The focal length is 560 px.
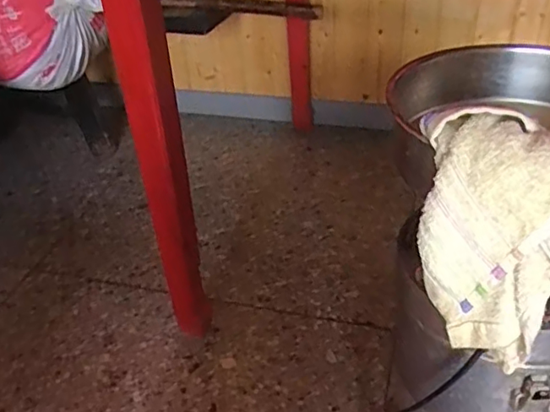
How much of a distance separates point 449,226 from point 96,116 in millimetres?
1411

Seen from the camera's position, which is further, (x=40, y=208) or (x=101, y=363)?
(x=40, y=208)

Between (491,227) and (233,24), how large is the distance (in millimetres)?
1185

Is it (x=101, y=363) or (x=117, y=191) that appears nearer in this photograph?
(x=101, y=363)

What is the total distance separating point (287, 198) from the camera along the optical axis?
4.581ft

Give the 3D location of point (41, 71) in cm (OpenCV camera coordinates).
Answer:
(-46.5, -26.9, 113.5)

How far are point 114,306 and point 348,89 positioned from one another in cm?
84.1

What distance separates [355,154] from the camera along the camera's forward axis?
4.906 ft

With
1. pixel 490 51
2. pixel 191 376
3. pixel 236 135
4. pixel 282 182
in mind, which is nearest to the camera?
pixel 490 51

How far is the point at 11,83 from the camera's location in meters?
1.161

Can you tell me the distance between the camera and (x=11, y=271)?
130.2cm

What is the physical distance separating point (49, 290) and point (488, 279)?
1072mm

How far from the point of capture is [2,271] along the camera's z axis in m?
1.303

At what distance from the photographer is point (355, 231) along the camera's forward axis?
4.111 feet

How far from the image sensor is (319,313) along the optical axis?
1.093 m

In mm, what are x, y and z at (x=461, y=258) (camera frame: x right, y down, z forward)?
(130, 37, 391)

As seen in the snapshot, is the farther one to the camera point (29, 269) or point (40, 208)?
point (40, 208)

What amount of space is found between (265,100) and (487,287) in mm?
1348

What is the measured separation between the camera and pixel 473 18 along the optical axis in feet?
4.588

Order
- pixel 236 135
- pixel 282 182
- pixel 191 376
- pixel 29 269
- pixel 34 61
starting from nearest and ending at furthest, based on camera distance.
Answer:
1. pixel 191 376
2. pixel 34 61
3. pixel 29 269
4. pixel 282 182
5. pixel 236 135

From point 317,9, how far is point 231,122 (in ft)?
1.760

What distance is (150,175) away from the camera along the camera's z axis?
87.9cm

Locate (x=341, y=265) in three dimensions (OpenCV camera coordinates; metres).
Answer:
(0.141, 0.125, 1.185)
